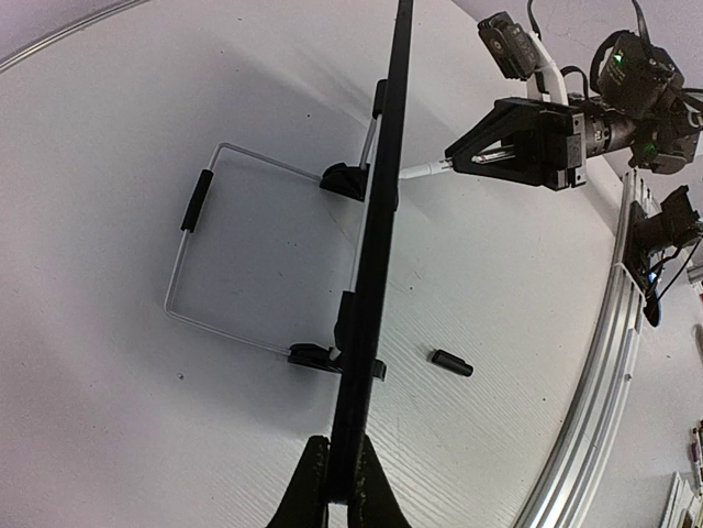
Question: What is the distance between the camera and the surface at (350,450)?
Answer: 7.2 centimeters

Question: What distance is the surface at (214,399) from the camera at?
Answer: 24.1 centimeters

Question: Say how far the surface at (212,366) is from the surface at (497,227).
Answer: 33.1 centimeters

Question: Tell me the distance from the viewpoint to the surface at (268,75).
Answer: 36.4 centimeters

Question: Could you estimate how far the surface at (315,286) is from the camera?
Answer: 30.0 centimeters

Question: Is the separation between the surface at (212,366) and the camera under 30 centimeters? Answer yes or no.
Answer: yes

